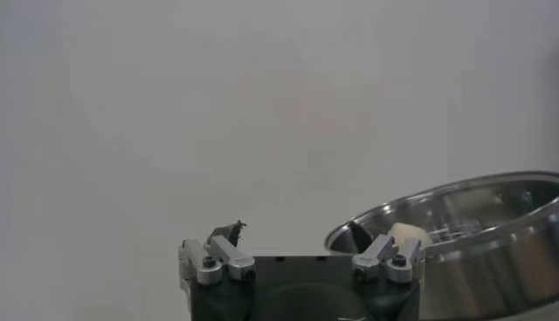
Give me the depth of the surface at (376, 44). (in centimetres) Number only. 71.1
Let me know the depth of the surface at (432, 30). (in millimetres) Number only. 749
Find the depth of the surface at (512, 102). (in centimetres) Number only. 79.4
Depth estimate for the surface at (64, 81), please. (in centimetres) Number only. 58.0
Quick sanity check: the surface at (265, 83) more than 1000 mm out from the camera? nope
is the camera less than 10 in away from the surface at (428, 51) nope
